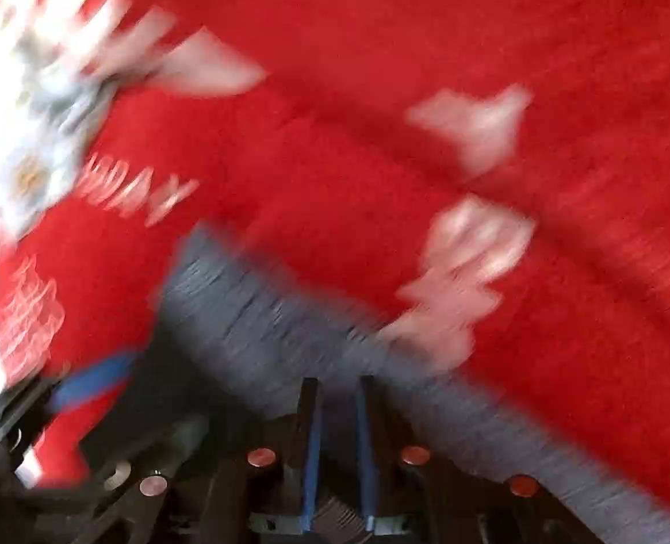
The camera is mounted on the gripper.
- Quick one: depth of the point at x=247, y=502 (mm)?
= 58
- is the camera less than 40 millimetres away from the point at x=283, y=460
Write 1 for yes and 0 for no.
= 0
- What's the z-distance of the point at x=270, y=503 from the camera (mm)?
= 63
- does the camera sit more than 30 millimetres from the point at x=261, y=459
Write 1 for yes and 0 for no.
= 1
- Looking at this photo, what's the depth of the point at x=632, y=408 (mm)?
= 86
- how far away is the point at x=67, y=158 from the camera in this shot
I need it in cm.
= 28.4
